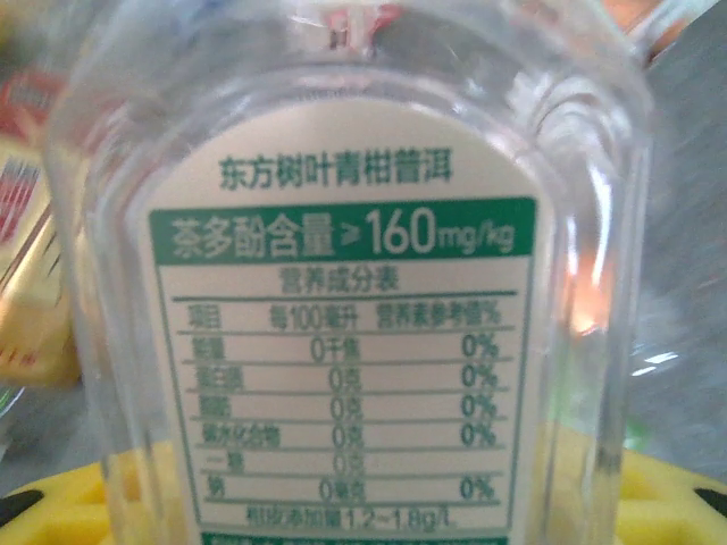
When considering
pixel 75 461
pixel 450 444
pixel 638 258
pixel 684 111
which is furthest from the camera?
pixel 684 111

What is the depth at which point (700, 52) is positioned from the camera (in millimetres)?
376

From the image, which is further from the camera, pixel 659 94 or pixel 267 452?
pixel 659 94

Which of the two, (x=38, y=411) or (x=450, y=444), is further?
(x=38, y=411)

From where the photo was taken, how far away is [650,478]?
0.06 m

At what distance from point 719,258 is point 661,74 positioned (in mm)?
157

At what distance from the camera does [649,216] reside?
12.71 inches

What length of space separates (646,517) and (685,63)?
445 millimetres

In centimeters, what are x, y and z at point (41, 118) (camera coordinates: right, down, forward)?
(-14.1, -6.9, 19.7)

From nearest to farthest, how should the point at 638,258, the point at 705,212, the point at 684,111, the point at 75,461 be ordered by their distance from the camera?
the point at 75,461
the point at 638,258
the point at 705,212
the point at 684,111

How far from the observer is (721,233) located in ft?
1.08

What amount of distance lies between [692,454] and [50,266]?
373mm

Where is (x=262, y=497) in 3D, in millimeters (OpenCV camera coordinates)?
(-11, 26, 52)

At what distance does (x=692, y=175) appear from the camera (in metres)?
0.34

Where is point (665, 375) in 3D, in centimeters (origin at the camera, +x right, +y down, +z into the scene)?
(20.3, 6.7, 29.2)

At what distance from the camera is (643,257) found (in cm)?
31.2

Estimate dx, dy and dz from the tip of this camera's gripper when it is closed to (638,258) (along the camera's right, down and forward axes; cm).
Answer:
(19.3, -4.5, 21.3)

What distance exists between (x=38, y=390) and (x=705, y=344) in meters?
0.41

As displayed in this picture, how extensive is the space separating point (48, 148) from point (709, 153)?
1.449 ft

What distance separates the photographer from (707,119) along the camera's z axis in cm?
35.7

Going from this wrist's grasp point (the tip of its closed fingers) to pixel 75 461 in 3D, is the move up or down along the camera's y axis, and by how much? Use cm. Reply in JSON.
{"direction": "down", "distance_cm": 6.0}

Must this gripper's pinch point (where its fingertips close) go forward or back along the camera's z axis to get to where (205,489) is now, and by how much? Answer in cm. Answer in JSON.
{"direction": "back", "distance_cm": 4.1}

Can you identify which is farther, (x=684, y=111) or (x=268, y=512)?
(x=684, y=111)

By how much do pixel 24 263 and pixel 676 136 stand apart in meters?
0.43

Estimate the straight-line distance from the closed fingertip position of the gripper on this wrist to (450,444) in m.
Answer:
0.05

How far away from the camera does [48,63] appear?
230 millimetres

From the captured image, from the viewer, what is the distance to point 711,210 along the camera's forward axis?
33.4 centimetres
